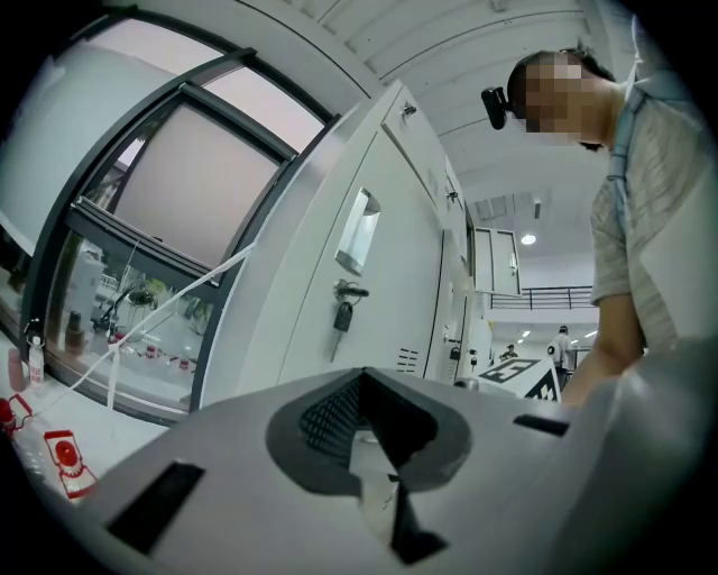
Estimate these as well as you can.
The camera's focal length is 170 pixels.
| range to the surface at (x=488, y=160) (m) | 1.169 |
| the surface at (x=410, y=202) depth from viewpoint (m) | 0.283 |
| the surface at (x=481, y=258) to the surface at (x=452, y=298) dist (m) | 0.588 |
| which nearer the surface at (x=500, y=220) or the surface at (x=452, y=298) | surface at (x=452, y=298) |
